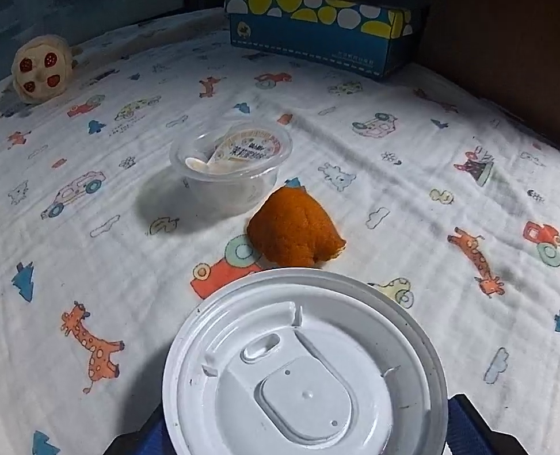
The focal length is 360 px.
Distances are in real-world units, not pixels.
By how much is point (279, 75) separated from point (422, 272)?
0.266m

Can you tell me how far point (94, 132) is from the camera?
281 mm

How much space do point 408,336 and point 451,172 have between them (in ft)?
0.553

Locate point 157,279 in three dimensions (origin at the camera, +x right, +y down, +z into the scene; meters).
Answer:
(-0.062, 0.024, 0.170)

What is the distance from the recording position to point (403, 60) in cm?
36.3

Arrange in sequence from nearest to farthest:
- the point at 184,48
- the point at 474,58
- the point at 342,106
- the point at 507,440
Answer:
the point at 507,440 → the point at 342,106 → the point at 474,58 → the point at 184,48

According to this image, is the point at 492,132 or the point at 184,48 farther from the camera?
the point at 184,48

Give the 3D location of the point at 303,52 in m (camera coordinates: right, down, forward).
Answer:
(0.023, -0.210, 0.386)

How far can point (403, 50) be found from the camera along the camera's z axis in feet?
1.144

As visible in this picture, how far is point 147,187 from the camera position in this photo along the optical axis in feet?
0.724

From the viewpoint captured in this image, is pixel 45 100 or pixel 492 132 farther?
pixel 45 100

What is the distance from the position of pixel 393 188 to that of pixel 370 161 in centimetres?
2.8

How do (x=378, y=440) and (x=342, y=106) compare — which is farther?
(x=342, y=106)

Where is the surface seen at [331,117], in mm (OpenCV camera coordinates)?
(41, -93, 286)

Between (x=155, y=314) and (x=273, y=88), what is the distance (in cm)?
24.7

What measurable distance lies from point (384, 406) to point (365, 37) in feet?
1.137

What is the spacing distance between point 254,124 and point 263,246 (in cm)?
8.4

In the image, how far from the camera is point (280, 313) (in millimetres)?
126

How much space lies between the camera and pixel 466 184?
0.754ft

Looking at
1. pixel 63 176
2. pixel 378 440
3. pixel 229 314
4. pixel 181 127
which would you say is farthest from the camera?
pixel 181 127

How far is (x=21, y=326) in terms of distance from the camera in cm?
14.9

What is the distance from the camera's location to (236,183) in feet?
0.599

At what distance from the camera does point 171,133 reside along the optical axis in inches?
10.58
